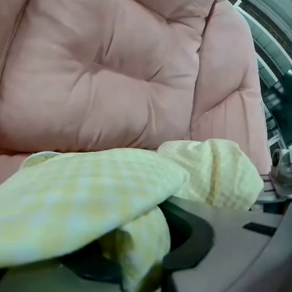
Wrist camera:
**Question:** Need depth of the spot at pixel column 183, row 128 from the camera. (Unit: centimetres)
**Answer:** It's about 25.7cm away.

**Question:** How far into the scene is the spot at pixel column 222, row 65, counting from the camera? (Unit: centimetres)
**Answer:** Roughly 21.7cm from the viewpoint.

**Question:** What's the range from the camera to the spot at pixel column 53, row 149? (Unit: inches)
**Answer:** 5.0in or so.

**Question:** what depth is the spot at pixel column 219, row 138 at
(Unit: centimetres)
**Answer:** 24.4cm from the camera.

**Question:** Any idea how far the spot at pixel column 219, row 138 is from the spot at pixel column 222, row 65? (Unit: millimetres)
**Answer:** ~170mm

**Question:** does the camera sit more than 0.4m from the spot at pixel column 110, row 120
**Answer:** No.

